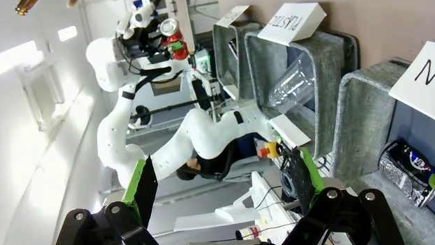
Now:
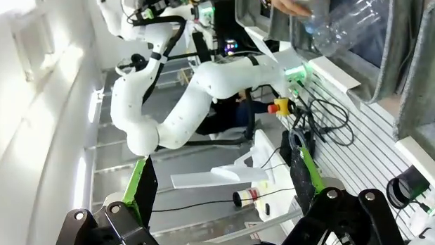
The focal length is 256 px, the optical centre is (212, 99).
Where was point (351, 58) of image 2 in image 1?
[306, 112]
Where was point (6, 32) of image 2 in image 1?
[17, 85]
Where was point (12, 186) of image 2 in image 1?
[29, 230]
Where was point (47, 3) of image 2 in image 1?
[54, 54]
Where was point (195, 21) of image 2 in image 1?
[194, 69]
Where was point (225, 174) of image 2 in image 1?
[224, 215]
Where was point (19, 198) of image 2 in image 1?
[36, 240]
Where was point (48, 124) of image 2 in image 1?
[62, 171]
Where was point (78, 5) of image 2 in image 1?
[85, 54]
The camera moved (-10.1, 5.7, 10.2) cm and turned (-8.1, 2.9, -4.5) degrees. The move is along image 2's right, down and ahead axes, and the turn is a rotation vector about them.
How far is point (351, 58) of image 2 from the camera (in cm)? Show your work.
Same point in image 1: (306, 112)
Lens distortion: too large to triangulate
Estimated depth ≈ 49.5 cm
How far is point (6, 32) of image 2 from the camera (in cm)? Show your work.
Same point in image 1: (17, 85)
Lens distortion: too large to triangulate
Estimated depth ≈ 186.9 cm
